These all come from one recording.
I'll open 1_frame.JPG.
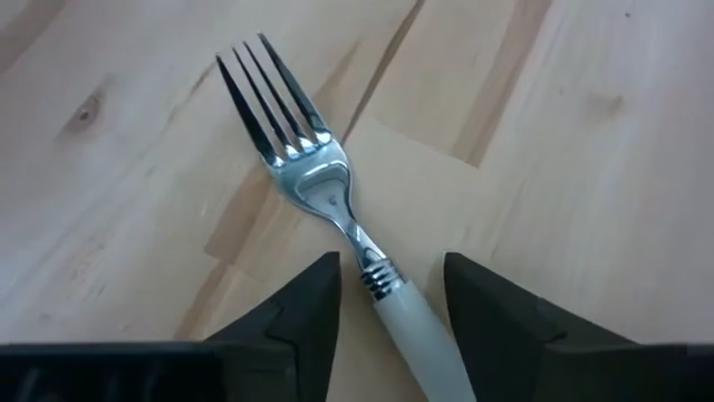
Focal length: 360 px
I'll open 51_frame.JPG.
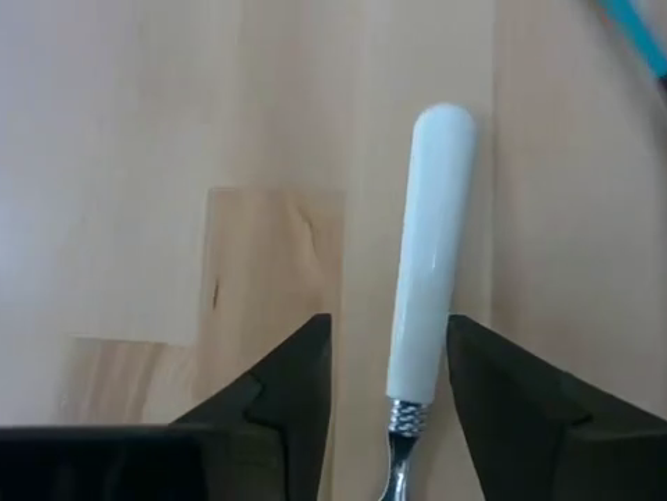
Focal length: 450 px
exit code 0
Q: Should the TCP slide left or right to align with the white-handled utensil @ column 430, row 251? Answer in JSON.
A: {"value": "right"}
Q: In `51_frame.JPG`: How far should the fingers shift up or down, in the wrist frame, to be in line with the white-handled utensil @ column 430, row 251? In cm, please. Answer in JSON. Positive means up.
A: {"up_cm": 1.2}
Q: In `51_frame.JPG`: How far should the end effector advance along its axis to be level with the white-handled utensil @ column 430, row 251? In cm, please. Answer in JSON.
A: {"value_cm": 2.6}
